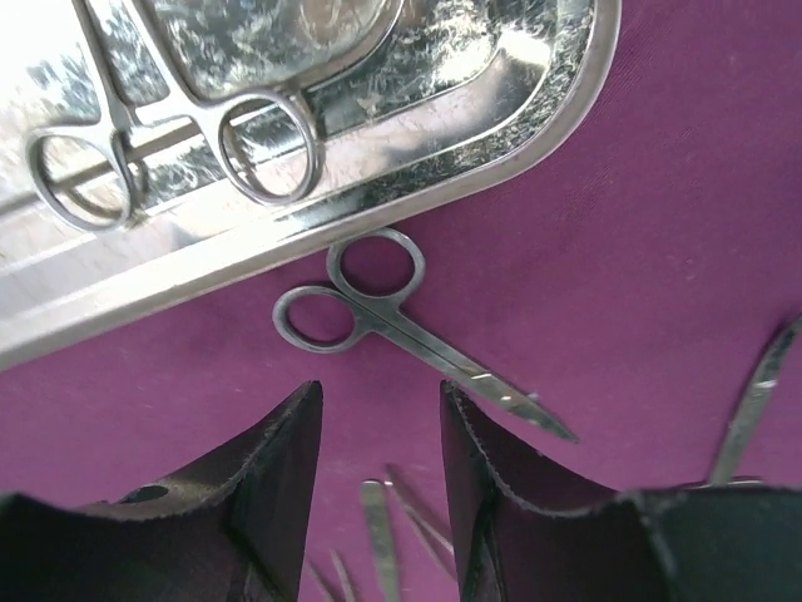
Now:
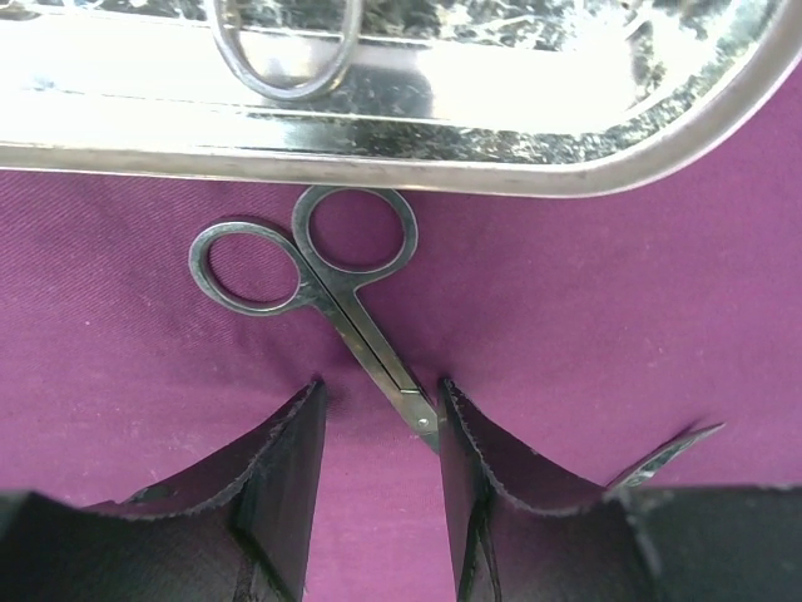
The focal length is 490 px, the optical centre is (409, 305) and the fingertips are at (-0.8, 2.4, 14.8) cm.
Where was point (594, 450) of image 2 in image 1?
[692, 374]
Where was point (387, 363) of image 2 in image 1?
[452, 358]
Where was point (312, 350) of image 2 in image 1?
[390, 364]
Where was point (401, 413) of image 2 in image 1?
[486, 393]
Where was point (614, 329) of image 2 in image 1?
[632, 259]
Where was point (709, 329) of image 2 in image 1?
[730, 224]
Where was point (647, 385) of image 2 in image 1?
[699, 298]
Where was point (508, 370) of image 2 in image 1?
[555, 327]
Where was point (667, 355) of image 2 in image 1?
[701, 263]
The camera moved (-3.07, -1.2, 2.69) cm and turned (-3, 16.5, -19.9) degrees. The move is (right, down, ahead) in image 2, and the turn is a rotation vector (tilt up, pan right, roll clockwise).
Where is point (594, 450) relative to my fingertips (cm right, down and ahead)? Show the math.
Match in image 1: (692, 374)
Lens distortion: small
With the camera's turn undone = (692, 374) rotated by (3, -16.5, 19.9) degrees = (497, 402)
Parallax in x = 497 - 594 = -97 px
Pixels from centre = 497 - 409 = 88 px
Depth = (focal length * move right - pixels from centre * move ahead) / parallax = (490 * (-3.07) - 88 * 2.69) / (-97) = (-1504.3 - 236.72) / (-97) = -1741.02 / (-97) = 17.9 cm
Right of the camera = (x - centre x) * depth / focal length = (594 - 409) * 17.9 / 490 = 6.8 cm
Down from the camera = (y - centre y) * depth / focal length = (450 - 305) * 17.9 / 490 = 5.3 cm
Offset = (right, down, depth) - fingertips = (6.8, 5.3, 17.9) - (-0.8, 2.4, 14.8) = (7.6, 2.9, 3.1) cm
Between the fingers? no
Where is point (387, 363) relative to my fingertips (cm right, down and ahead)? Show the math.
Match in image 1: (452, 358)
Lens distortion: small
With the camera's turn undone = (452, 358) rotated by (3, -16.5, 19.9) degrees = (296, 320)
Parallax in x = 296 - 387 = -91 px
Pixels from centre = 296 - 409 = -113 px
Depth = (focal length * move right - pixels from centre * move ahead) / parallax = (490 * (-3.07) - (-113) * 2.69) / (-91) = (-1504.3 - (-303.97)) / (-91) = -1200.33 / (-91) = 13.2 cm
Right of the camera = (x - centre x) * depth / focal length = (387 - 409) * 13.2 / 490 = -0.6 cm
Down from the camera = (y - centre y) * depth / focal length = (363 - 305) * 13.2 / 490 = 1.6 cm
Offset = (right, down, depth) - fingertips = (-0.6, 1.6, 13.2) - (-0.8, 2.4, 14.8) = (0.2, -0.8, -1.6) cm
Between the fingers? maybe
